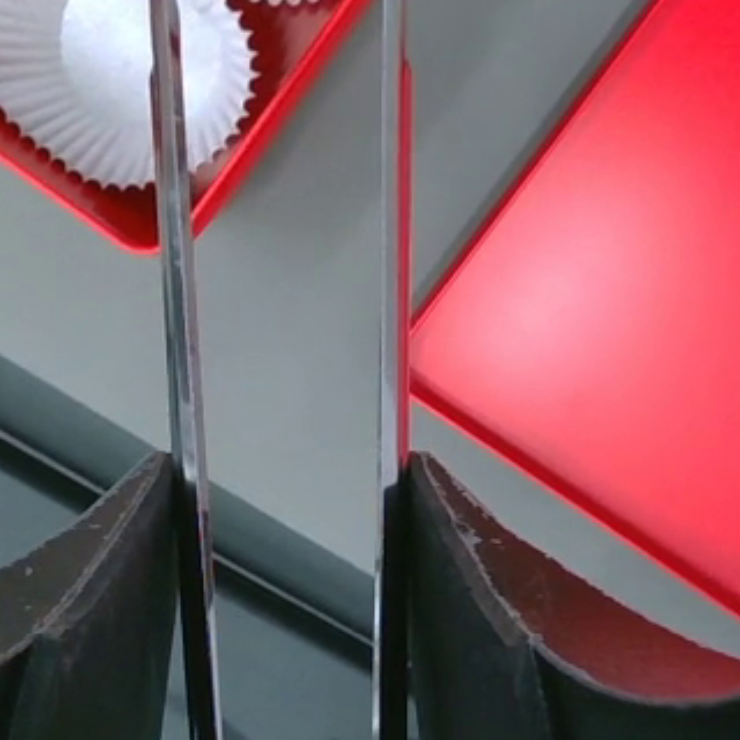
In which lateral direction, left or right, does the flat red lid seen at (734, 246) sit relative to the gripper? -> right
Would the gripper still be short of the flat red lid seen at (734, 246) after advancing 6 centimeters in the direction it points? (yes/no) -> yes
